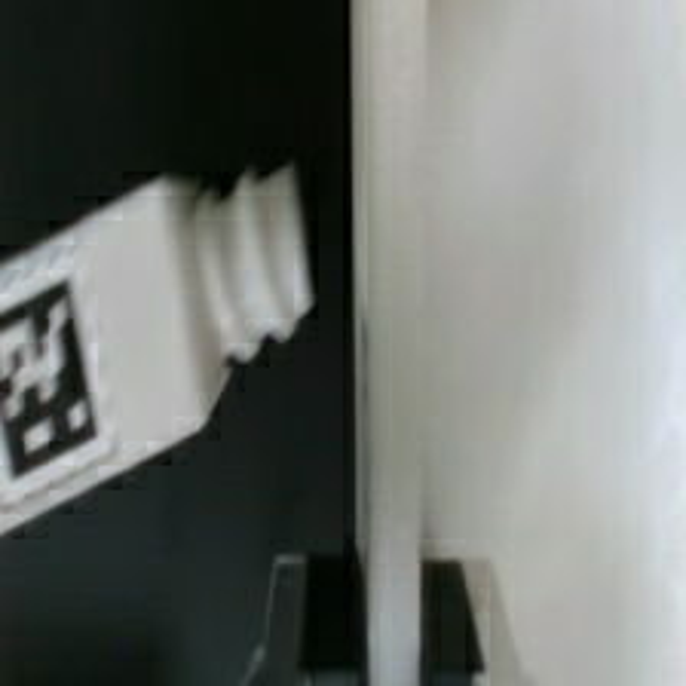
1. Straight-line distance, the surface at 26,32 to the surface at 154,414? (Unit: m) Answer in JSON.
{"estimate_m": 0.070}
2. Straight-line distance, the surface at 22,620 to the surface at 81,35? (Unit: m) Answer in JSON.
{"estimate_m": 0.093}
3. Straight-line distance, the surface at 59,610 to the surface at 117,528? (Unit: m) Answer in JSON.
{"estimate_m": 0.022}
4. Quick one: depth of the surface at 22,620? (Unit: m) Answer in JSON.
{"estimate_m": 0.138}
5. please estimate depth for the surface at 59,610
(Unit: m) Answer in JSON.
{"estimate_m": 0.138}
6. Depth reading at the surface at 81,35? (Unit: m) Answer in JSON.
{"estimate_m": 0.124}
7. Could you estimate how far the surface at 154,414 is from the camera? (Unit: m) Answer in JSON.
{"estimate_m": 0.104}
